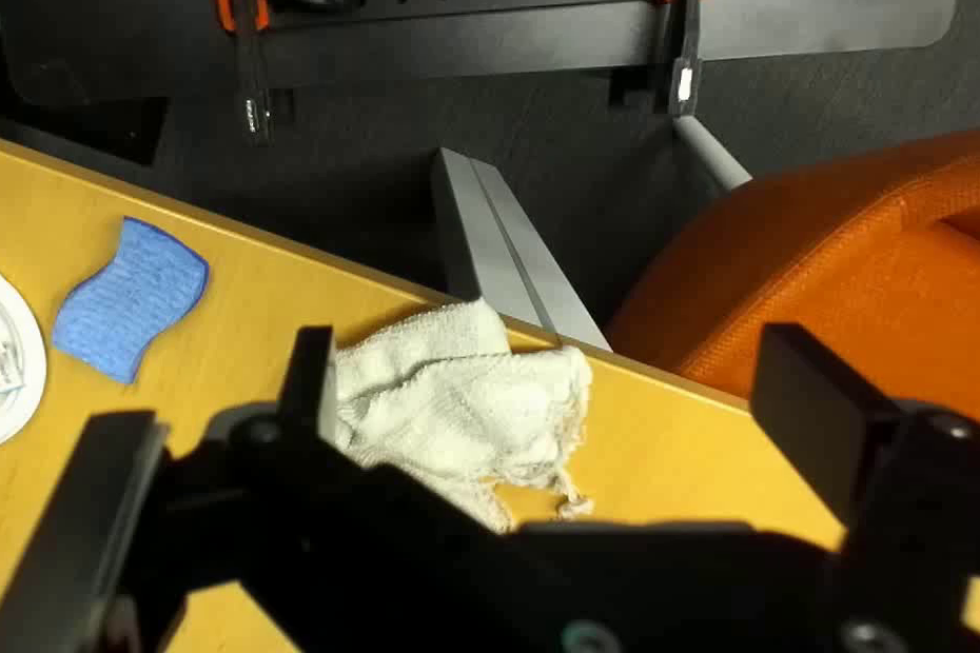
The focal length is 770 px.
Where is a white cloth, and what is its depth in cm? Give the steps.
Pixel: (465, 400)
Opposite edges: (351, 346), (571, 455)
Apparent size = √((571 − 351)² + (455 − 346)²) = 246 px
Actual size ≈ 18.1 cm
Depth = focal length × actual size / apparent size = 770 × 18.1 / 246 = 56.7 cm
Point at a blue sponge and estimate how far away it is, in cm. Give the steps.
Pixel: (134, 299)
Opposite edges: (93, 276), (166, 329)
Apparent size = √((166 − 93)² + (329 − 276)²) = 90 px
Actual size ≈ 6.1 cm
Depth = focal length × actual size / apparent size = 770 × 6.1 / 90 = 52.2 cm
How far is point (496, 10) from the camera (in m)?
0.48
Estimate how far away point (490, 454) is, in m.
0.56
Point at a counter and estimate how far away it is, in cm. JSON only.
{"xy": [242, 316], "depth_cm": 55.4}
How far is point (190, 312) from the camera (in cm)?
55.2
